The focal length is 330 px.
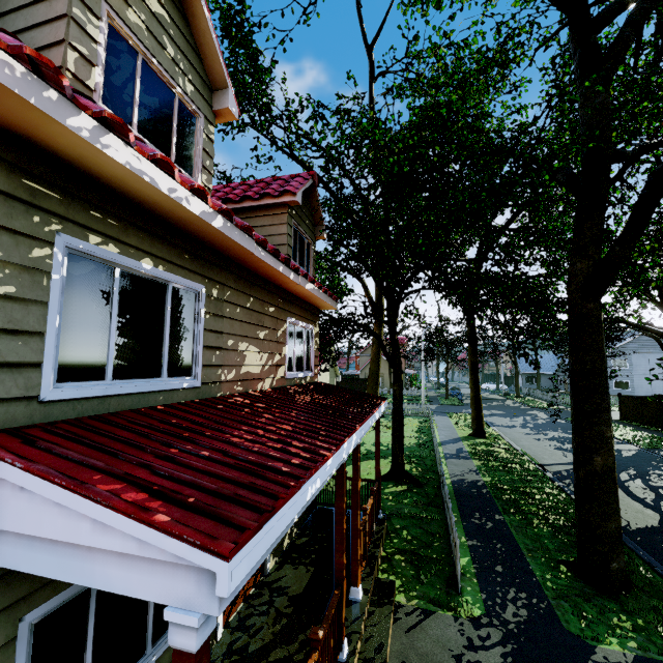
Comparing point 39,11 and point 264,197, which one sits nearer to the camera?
point 39,11

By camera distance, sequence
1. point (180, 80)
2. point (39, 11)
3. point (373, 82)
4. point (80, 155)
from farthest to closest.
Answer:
point (373, 82) → point (180, 80) → point (39, 11) → point (80, 155)

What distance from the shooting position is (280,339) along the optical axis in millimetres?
7191

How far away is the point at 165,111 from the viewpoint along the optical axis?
13.4 ft

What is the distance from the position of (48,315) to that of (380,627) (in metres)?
6.39

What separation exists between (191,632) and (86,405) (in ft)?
7.27

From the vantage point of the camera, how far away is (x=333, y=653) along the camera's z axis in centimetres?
426

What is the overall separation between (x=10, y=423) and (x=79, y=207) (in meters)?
1.87

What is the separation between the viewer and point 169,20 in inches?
162

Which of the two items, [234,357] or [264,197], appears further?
[264,197]

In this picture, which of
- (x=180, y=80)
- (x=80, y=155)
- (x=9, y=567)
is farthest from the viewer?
(x=180, y=80)

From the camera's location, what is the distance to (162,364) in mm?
3969

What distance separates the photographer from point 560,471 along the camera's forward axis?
1469 centimetres

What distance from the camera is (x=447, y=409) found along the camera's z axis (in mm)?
35156

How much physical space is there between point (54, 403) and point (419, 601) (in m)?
6.97

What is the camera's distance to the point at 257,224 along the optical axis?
312 inches

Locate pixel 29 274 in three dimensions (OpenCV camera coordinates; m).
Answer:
(-2.36, -0.45, 2.59)

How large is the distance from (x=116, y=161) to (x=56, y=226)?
29.3 inches

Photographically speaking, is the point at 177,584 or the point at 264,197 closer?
the point at 177,584

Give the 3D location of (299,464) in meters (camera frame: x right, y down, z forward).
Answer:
(-0.28, 1.17, 2.91)

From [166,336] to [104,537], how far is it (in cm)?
257

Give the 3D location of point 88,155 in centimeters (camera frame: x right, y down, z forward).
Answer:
(-200, -145, 273)

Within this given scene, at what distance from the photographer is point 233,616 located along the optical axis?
529cm
